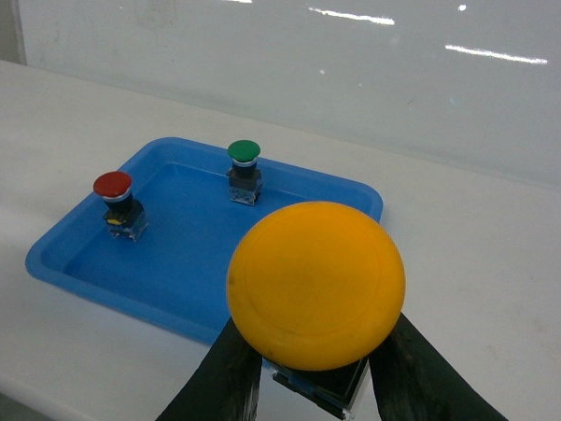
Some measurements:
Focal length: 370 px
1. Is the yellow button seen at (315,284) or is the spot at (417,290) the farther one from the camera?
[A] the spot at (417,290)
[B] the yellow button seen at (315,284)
A
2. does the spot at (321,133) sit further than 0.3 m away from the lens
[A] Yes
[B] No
A
